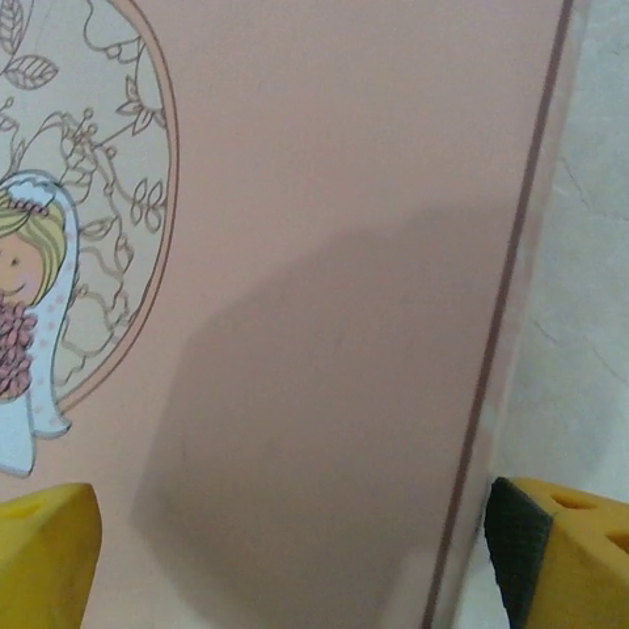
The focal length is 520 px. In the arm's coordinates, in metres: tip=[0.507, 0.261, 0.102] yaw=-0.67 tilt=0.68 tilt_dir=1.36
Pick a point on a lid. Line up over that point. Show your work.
Lid: at (305, 262)
Where the gripper would land: (296, 509)
Gap right in the image ≈ 0.004 m
Gap up in the image ≈ 0.045 m
Image right, in the arm's axes = (cos(yaw), sin(yaw)) = (cos(-0.67), sin(-0.67)) = (0.784, -0.621)
Image up, in the arm's axes = (-sin(yaw), cos(yaw)) = (0.621, 0.784)
Move = gap right · image right + gap up · image up = 0.004 · (0.784, -0.621) + 0.045 · (0.621, 0.784) = (0.031, 0.033) m
Target = tip + move = (0.507, 0.261) + (0.031, 0.033) = (0.538, 0.294) m
Distance to move = √(0.031² + 0.033²) = 0.045 m
Already lined up (within 0.02 m)? 0.045 ≥ 0.02, so no
